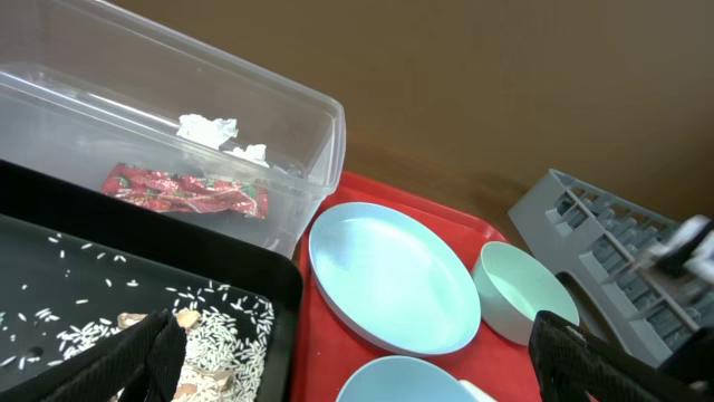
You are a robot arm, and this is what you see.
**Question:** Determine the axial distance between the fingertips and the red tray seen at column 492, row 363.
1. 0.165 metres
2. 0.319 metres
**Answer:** 1

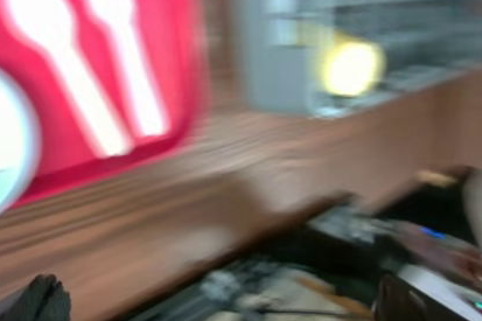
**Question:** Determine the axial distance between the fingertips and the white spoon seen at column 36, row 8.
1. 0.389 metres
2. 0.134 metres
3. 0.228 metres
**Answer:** 3

